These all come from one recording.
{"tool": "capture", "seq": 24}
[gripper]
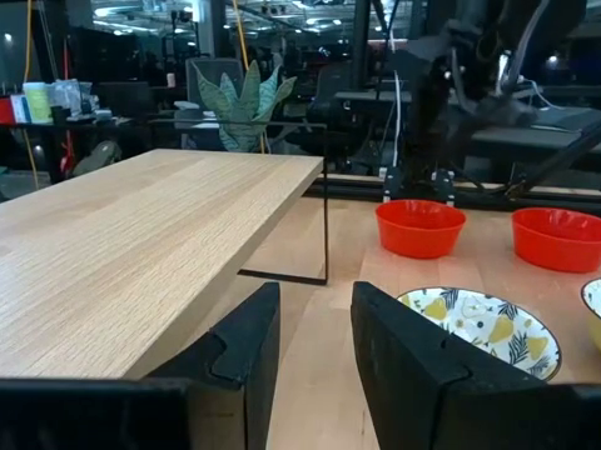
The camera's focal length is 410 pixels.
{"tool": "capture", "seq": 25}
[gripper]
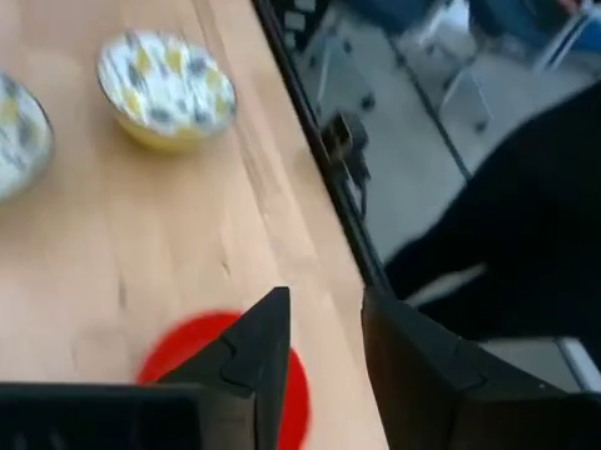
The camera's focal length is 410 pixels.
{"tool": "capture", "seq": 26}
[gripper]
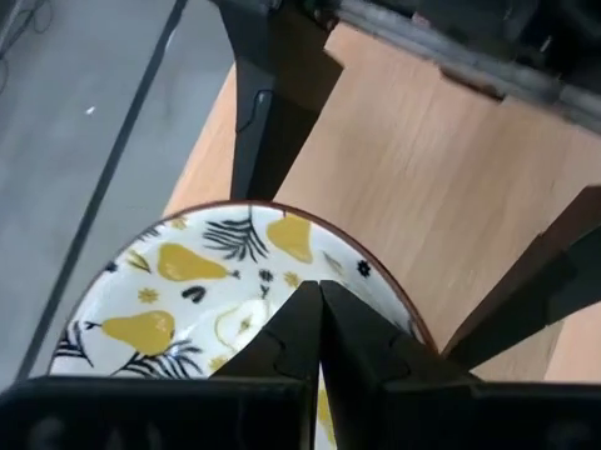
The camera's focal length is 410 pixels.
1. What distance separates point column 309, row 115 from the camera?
About 15.3 centimeters
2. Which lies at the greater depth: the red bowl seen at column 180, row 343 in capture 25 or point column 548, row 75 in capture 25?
Point column 548, row 75 in capture 25
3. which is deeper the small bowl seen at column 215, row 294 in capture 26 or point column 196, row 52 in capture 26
Point column 196, row 52 in capture 26
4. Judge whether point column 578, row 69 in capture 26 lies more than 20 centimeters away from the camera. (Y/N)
N
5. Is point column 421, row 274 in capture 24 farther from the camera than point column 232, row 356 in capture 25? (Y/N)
Y
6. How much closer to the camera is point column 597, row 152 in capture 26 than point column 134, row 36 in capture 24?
302.8 centimeters
